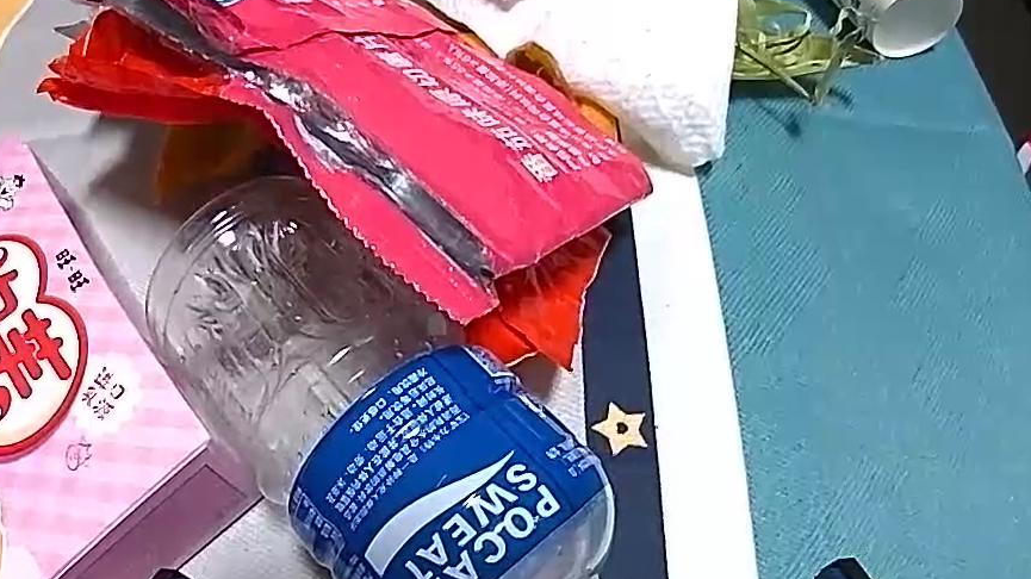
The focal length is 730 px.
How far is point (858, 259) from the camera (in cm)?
24.1
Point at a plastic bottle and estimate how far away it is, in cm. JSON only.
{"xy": [454, 512], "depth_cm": 13.8}
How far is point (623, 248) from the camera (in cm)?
24.1
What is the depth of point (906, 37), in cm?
28.6
